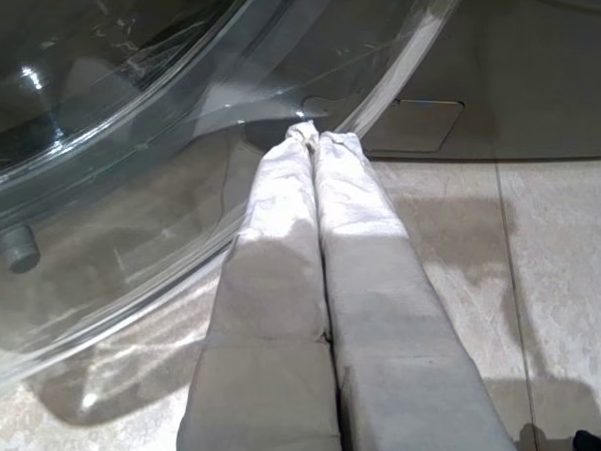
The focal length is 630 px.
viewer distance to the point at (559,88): 66.5 centimeters
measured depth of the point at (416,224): 78.1 centimeters
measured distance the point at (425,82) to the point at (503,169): 23.6 centimeters
